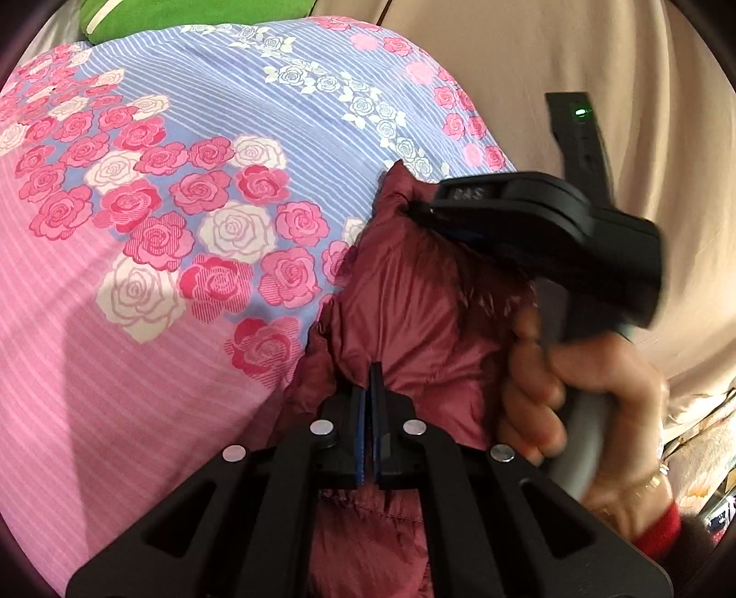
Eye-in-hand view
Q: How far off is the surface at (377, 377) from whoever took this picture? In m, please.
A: Roughly 0.10 metres
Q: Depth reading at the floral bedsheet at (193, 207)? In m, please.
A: Roughly 0.11 metres
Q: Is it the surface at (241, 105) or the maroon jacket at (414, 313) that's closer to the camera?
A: The maroon jacket at (414, 313)
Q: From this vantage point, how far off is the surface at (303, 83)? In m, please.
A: Roughly 0.20 metres
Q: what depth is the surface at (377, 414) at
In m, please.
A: Roughly 0.09 metres
